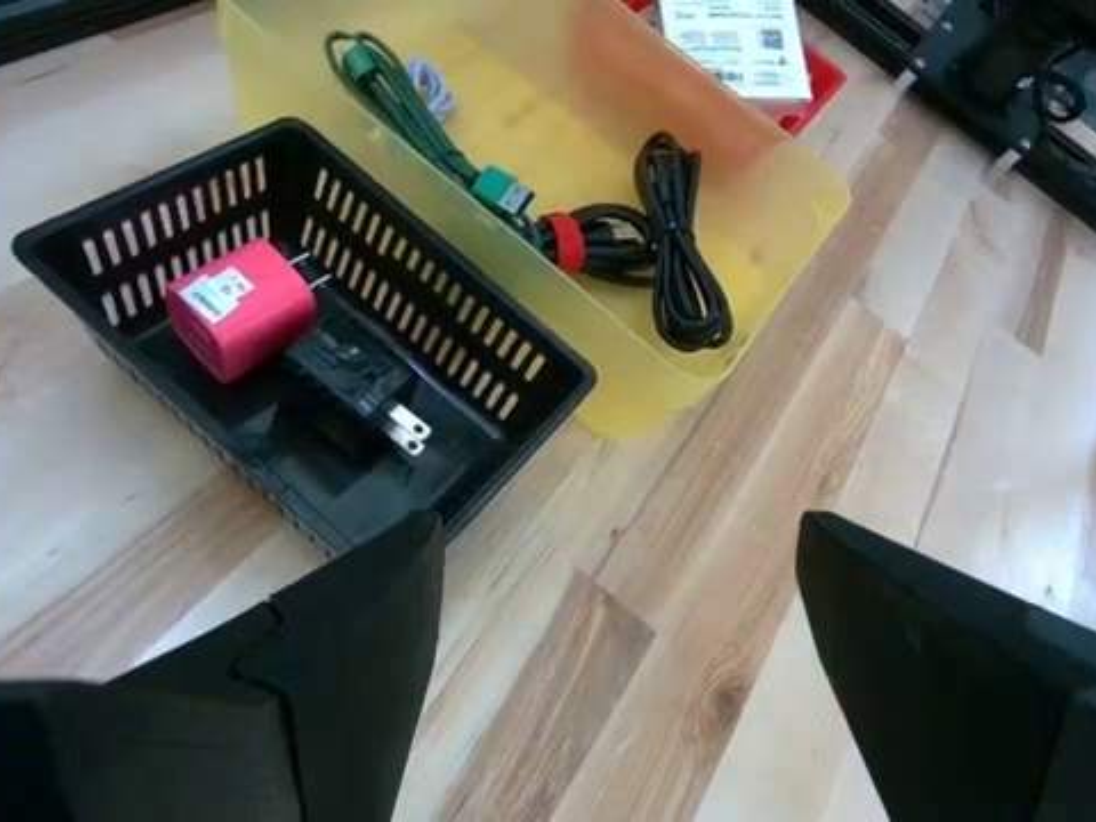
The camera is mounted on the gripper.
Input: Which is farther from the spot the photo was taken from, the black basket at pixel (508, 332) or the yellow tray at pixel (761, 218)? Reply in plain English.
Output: Of the black basket at pixel (508, 332) and the yellow tray at pixel (761, 218), the one with the larger depth is the yellow tray.
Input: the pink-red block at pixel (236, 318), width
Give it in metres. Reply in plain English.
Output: The pink-red block at pixel (236, 318) measures 0.048 m across.
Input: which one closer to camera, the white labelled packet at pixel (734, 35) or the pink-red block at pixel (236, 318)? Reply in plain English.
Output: Of the white labelled packet at pixel (734, 35) and the pink-red block at pixel (236, 318), the lower depth value goes to the pink-red block.
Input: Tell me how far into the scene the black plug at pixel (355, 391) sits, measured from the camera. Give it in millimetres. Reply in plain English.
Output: Along the camera's viewing axis, the black plug at pixel (355, 391) is 255 mm out.
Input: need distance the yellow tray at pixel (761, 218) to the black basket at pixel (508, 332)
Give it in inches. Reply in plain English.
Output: The distance of the yellow tray at pixel (761, 218) from the black basket at pixel (508, 332) is about 7.9 in.
